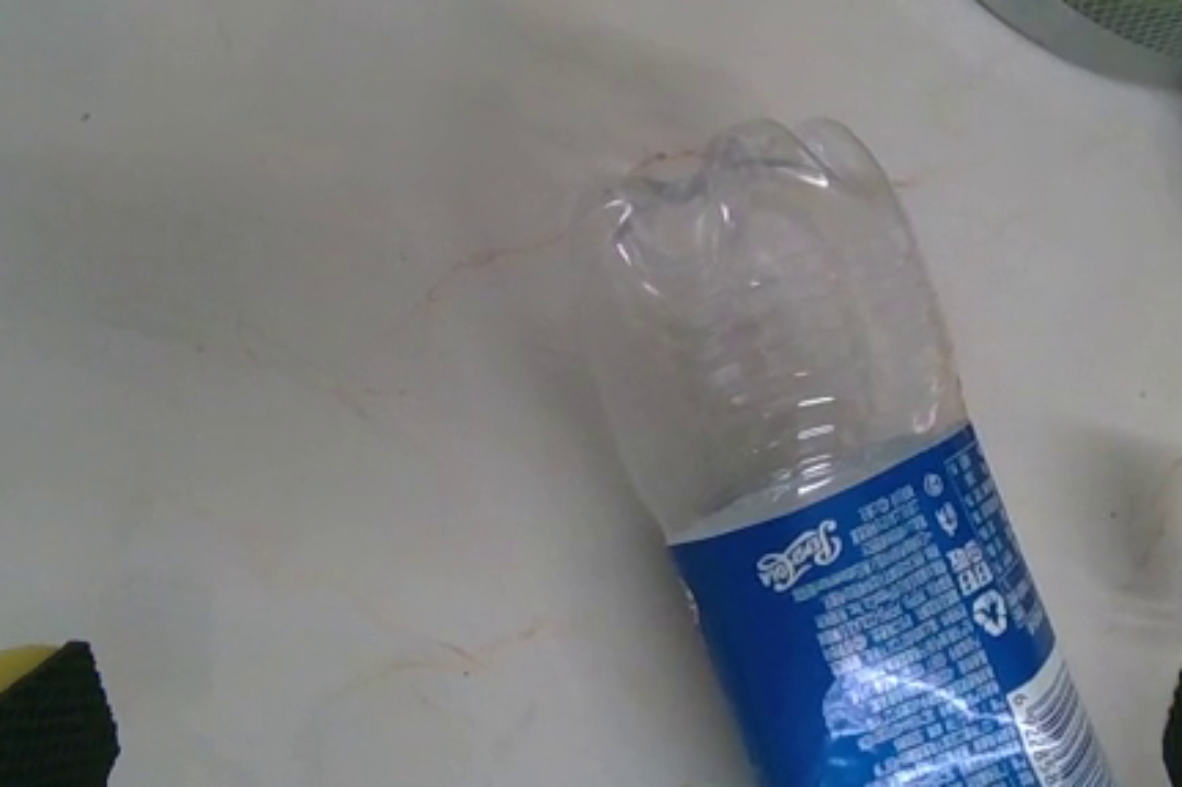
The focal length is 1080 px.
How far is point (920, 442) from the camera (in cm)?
18.2
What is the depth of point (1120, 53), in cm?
29.8
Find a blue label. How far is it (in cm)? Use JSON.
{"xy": [881, 643], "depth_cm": 16.8}
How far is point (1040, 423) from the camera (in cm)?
26.1
